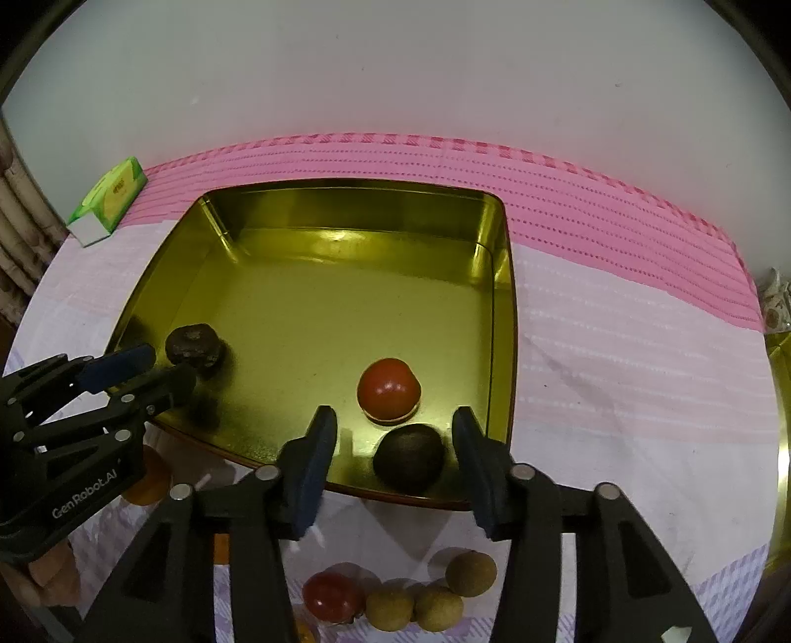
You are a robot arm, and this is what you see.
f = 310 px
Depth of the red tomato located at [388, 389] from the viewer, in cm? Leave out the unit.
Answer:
13.9
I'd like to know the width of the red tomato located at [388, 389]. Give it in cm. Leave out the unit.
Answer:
3.0
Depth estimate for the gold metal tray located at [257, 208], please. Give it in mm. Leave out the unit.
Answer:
211
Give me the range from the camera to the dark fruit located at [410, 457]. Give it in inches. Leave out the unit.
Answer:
5.6
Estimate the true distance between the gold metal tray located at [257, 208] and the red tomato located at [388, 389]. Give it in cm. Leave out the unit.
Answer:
17.9
